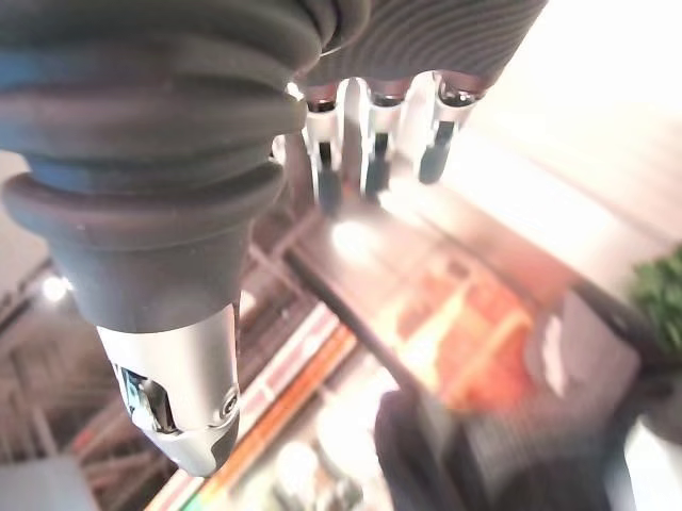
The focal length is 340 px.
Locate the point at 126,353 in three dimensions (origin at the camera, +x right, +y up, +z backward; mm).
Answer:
(-36, -15, -62)

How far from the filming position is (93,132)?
3.9 cm

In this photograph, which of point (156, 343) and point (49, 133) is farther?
point (156, 343)

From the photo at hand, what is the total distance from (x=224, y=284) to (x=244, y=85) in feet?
0.106

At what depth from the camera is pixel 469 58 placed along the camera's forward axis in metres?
0.096

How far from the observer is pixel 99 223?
0.149ft

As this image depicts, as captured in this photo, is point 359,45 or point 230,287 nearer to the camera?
point 230,287

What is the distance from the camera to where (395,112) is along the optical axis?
17.4cm

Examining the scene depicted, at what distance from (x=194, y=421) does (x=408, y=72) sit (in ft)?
0.373

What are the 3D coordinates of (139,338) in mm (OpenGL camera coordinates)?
(-33, -12, -60)

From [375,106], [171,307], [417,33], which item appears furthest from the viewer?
[375,106]

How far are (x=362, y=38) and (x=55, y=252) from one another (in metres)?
0.086

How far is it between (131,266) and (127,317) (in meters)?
0.011

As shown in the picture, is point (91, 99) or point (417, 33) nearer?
point (91, 99)

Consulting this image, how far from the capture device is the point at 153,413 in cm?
7.2

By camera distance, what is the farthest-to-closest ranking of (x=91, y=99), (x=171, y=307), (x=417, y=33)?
(x=417, y=33)
(x=171, y=307)
(x=91, y=99)

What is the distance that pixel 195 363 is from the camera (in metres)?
0.068

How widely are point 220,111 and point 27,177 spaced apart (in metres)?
0.030

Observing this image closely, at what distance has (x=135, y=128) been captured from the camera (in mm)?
39

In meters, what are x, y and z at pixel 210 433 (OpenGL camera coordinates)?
(-0.028, -0.040, -0.083)

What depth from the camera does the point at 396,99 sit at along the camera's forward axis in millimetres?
160

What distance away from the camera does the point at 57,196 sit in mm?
45

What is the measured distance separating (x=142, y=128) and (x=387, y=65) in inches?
3.37
